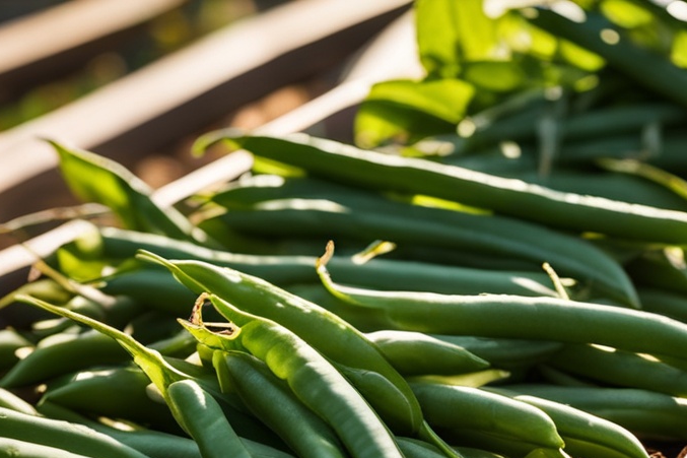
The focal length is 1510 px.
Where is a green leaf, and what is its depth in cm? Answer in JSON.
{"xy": [119, 192], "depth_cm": 40.1}
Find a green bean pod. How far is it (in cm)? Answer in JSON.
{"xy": [490, 191], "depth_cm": 39.0}
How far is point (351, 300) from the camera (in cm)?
34.9
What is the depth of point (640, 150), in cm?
44.8
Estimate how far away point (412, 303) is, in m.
0.35
